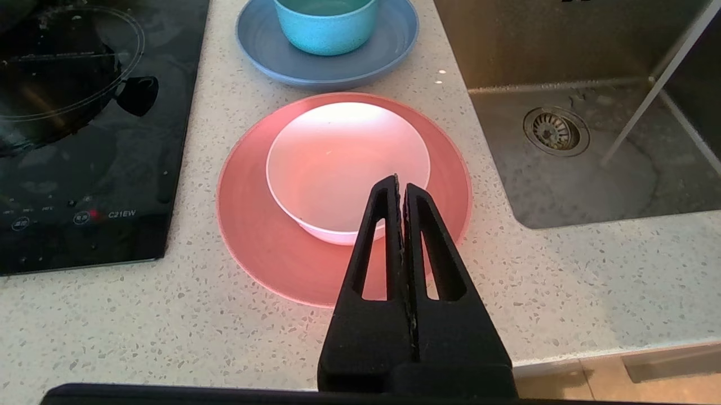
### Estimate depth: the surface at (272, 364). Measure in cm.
24.8 cm.

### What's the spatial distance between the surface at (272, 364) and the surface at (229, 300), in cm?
5.8 cm.

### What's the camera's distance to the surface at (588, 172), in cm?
60.8 cm.

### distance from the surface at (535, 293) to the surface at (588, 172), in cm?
43.3 cm.

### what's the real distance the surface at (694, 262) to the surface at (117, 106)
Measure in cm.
53.0 cm.

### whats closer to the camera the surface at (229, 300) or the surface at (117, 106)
The surface at (229, 300).

